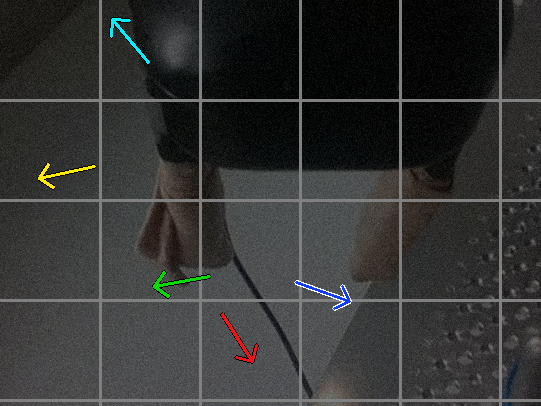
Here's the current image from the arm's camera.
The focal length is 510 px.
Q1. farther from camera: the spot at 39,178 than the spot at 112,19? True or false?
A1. false

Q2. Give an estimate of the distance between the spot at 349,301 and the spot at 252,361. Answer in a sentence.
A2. The actual distance between the spot at 349,301 and the spot at 252,361 is close to 0.25 m.

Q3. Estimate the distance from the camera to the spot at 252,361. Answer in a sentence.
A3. From the lens, the spot at 252,361 is about 1.10 m away.

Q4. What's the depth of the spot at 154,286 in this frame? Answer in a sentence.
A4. The camera is separated from the spot at 154,286 by 1.28 m.

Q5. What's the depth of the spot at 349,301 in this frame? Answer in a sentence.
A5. The camera sees the spot at 349,301 at a depth of 1.16 m.

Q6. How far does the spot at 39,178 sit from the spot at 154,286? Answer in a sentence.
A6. From the spot at 154,286 to the spot at 39,178 it is 0.69 m.

